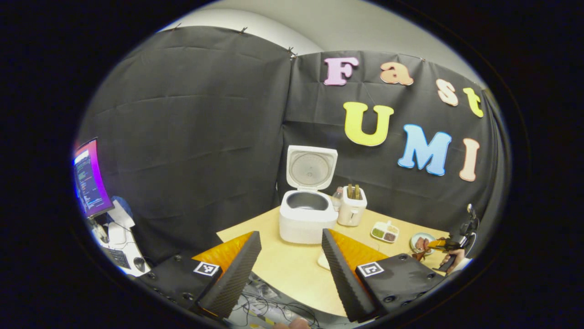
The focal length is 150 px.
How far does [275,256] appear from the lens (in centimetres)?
52.3

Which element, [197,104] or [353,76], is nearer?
[197,104]

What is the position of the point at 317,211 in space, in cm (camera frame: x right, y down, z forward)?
(10.5, 21.8, 59.0)

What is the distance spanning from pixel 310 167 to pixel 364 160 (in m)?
0.431

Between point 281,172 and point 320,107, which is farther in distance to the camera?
point 281,172

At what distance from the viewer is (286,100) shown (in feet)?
4.016

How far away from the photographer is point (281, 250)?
565 mm

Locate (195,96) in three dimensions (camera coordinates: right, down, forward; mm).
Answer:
(-592, -482, 635)

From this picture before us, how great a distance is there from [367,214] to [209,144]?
3.790 feet

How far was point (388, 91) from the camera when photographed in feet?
2.331

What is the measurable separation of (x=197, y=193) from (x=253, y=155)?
20.82 inches

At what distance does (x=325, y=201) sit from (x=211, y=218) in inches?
32.78

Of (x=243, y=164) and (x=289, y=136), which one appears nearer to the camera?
(x=243, y=164)

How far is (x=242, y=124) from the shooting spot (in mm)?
962

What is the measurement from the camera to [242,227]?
69.3 centimetres

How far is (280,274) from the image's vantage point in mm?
420

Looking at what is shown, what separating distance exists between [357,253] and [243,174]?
1069 mm

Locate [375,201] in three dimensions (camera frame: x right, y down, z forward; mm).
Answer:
(596, 282, 905)

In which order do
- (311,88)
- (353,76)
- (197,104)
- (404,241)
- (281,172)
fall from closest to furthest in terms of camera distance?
1. (404,241)
2. (197,104)
3. (353,76)
4. (311,88)
5. (281,172)

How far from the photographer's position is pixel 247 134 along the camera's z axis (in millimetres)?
1013

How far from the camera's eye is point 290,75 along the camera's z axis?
45.96 inches

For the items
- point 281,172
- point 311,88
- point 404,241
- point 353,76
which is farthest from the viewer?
point 281,172

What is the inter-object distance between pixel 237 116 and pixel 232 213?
33.15 inches
